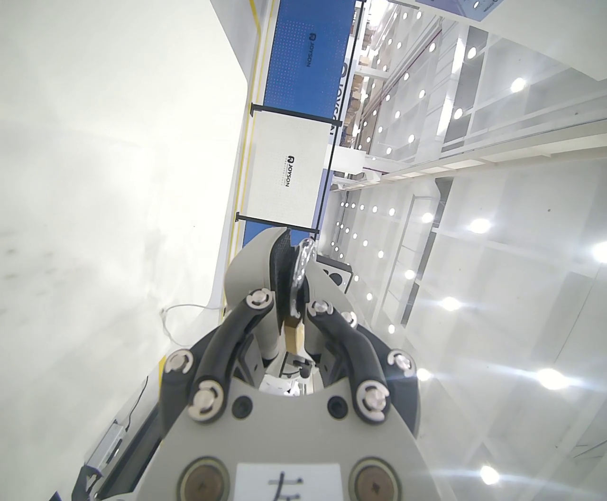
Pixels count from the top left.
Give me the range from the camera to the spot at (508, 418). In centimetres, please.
284.6 centimetres, roughly.
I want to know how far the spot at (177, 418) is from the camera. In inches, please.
Somewhere near 2.4 inches.
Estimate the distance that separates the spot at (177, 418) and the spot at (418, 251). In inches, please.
That's roughly 230.7 inches.
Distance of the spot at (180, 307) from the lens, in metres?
Close to 0.465 metres.
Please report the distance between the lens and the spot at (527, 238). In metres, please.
Depth: 3.073 metres.
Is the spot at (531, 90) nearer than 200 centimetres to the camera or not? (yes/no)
No.
